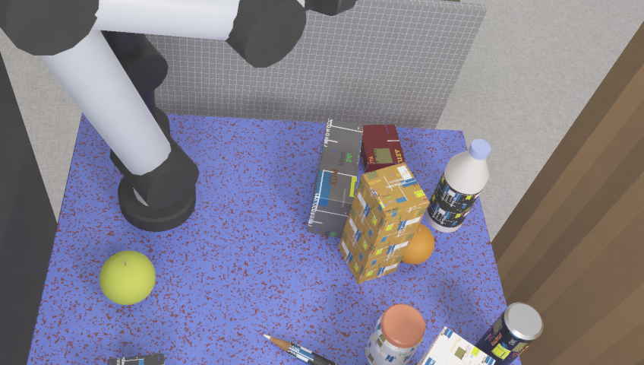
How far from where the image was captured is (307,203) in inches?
41.56

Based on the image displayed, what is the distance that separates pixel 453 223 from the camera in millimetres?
1042

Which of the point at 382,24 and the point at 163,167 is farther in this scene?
the point at 382,24

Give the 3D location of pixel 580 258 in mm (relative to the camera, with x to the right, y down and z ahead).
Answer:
(482, 141, 1186)

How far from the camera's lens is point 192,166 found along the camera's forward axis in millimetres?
919

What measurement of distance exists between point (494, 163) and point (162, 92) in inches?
56.73

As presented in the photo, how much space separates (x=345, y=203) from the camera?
94.7cm

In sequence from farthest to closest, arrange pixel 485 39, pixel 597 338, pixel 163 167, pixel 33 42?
pixel 485 39
pixel 597 338
pixel 163 167
pixel 33 42

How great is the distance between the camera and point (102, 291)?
874 millimetres

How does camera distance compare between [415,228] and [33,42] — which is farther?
[415,228]

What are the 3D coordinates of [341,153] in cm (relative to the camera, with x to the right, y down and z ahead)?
(3.0, -4.6, 100.1)

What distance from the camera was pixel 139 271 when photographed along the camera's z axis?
866 mm

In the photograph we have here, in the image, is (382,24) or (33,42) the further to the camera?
(382,24)

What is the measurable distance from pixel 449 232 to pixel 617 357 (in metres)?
0.35

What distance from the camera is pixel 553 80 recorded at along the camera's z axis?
2675 millimetres

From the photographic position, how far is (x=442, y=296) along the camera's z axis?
3.241 ft

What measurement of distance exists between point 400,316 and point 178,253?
351mm

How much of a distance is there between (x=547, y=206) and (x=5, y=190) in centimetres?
102.5

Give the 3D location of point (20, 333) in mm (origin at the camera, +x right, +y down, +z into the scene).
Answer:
(-554, 277, 1167)

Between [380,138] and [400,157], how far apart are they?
0.05m

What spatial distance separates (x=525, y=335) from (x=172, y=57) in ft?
2.58

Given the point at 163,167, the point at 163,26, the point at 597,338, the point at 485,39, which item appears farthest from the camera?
the point at 485,39

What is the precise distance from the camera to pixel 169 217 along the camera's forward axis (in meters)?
0.96
